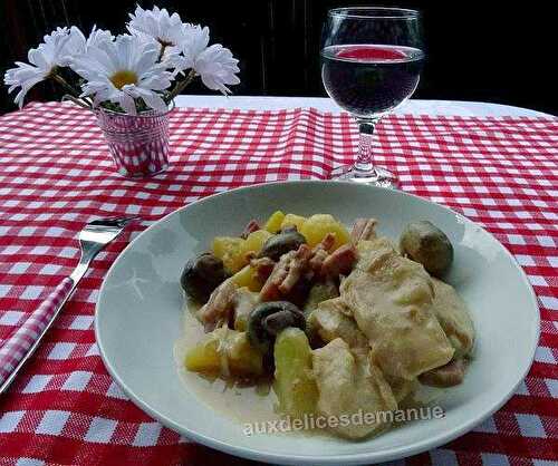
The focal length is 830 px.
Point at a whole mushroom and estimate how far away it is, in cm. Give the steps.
Position in the image: (272, 322)
Edge pixels: (248, 338), (297, 308)
Apparent size = sqrt((297 - 248)^2 + (338 - 308)^2) = 57 px
Physical size ≈ 3.1 cm
Depth = focal length * physical size / apparent size = 830 * 3.1 / 57 = 45.1 cm
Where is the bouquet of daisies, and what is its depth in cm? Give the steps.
Position in the image: (127, 62)
Edge pixels: (7, 71), (234, 58)
Apparent size = sqrt((234 - 7)^2 + (71 - 58)^2) = 227 px
Physical size ≈ 17.8 cm
Depth = focal length * physical size / apparent size = 830 * 17.8 / 227 = 65.1 cm
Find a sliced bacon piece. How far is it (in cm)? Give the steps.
Position in the image: (286, 273)
Edge pixels: (263, 300), (309, 248)
Apparent size = sqrt((309 - 263)^2 + (300 - 248)^2) = 69 px
Physical size ≈ 4.0 cm
Depth = focal length * physical size / apparent size = 830 * 4.0 / 69 = 48.1 cm
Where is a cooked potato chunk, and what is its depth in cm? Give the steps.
Position in the image: (295, 374)
Edge pixels: (289, 328), (298, 417)
Apparent size = sqrt((298 - 289)^2 + (417 - 328)^2) = 89 px
Physical size ≈ 4.6 cm
Depth = focal length * physical size / apparent size = 830 * 4.6 / 89 = 42.9 cm
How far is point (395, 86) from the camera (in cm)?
65.9
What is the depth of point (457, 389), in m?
0.43
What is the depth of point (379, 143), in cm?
78.9
